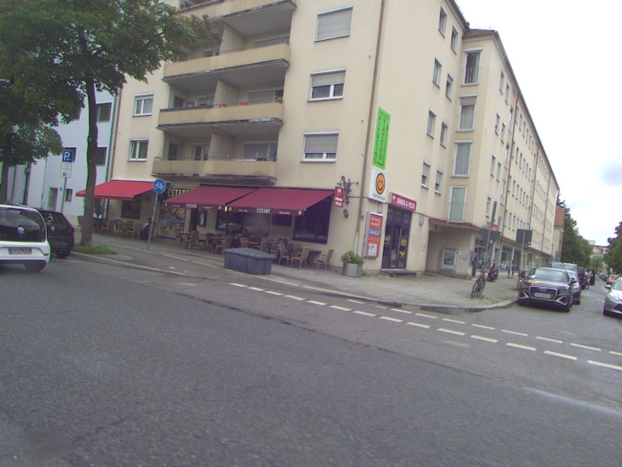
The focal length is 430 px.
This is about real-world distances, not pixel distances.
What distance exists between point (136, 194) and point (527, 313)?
20384 millimetres

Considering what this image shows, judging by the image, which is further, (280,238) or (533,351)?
(280,238)

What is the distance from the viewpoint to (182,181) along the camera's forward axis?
25.4 meters

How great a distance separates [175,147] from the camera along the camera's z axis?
30483 millimetres

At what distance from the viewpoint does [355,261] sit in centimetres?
1755

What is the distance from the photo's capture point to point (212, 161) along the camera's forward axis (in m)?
23.9

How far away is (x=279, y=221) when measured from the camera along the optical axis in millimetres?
20913

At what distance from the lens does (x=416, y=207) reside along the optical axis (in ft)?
73.5

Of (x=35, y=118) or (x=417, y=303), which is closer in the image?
(x=417, y=303)

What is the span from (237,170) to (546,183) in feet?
157

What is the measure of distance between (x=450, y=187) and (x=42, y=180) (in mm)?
30755

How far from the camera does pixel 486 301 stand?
49.3ft

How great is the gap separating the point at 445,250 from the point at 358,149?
409 inches

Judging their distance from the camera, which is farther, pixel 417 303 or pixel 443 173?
pixel 443 173

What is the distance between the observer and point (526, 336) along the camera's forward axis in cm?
902

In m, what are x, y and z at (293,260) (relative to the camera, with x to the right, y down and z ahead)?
(-0.68, 1.08, 18.16)

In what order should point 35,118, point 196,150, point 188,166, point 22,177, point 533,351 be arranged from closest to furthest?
point 533,351, point 35,118, point 188,166, point 196,150, point 22,177

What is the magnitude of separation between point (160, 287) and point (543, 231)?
192 feet

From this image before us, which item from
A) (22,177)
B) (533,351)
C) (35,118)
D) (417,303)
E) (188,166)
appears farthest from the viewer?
(22,177)

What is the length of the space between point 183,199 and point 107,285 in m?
12.7

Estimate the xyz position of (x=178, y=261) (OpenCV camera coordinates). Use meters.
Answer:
(-4.80, 0.99, 16.36)

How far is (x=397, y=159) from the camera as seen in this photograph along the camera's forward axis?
20.2m

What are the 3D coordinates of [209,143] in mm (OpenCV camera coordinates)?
(-5918, -5086, 26275)
